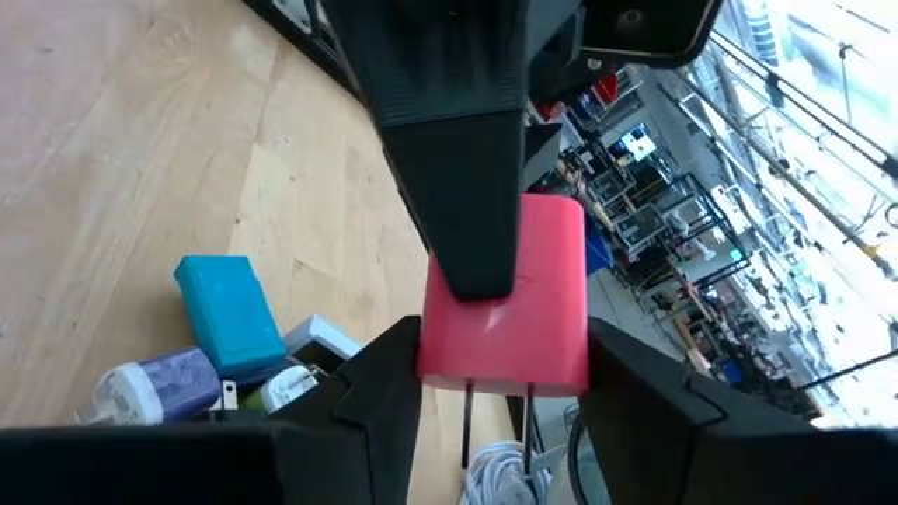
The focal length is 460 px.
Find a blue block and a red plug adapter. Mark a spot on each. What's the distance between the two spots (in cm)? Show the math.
Blue block: pixel (232, 321), depth: about 21.8 cm
Red plug adapter: pixel (503, 345), depth: about 7.7 cm
Offset in the image plane: about 11.6 cm
Depth offset = 21.8 - 7.7 = 14.1 cm
Distance = sqrt(offset in the image plane^2 + depth offset^2) = sqrt(11.6^2 + 14.1^2) = 18.3 cm
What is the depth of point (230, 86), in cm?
37.2
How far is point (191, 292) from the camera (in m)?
0.218
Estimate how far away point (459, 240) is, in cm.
7.9
